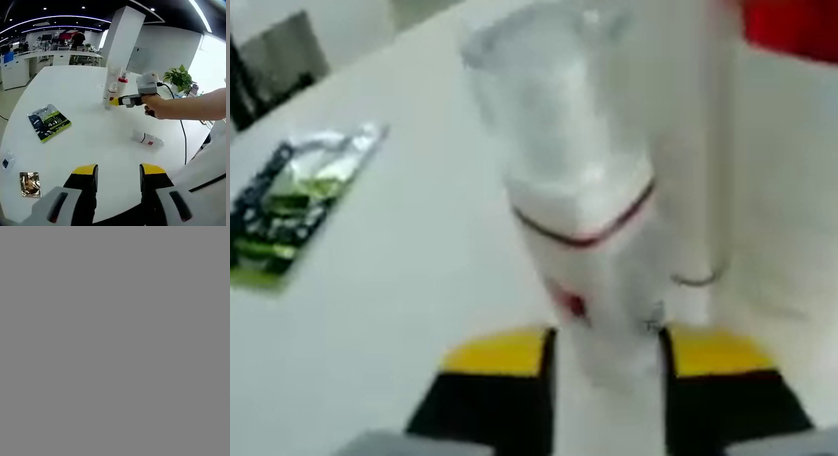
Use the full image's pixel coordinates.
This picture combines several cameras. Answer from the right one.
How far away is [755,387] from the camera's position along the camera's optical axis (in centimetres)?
7.9

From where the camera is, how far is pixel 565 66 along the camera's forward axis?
76 mm

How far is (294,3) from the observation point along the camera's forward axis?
148.2 cm

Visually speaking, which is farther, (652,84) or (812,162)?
(652,84)

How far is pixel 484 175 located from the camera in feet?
0.842

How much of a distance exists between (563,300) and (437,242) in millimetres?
124

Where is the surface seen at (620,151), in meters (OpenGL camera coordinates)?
(0.017, 0.015, -0.090)

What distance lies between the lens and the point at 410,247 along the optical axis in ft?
0.753

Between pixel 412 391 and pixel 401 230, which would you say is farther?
pixel 401 230

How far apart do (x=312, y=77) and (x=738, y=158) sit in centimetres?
206.0

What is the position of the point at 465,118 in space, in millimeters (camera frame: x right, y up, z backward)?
(-49, 74, -309)

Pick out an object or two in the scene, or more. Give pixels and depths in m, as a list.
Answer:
- pump bottle (836, 44): 0.052 m
- green packet (290, 202): 0.286 m
- small bottle (563, 186): 0.090 m

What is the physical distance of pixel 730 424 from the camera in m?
0.071

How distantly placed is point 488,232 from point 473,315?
0.048 m

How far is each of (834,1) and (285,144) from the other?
40.3 centimetres

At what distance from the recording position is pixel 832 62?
0.054m

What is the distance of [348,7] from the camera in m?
1.638

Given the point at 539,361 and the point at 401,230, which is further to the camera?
the point at 401,230
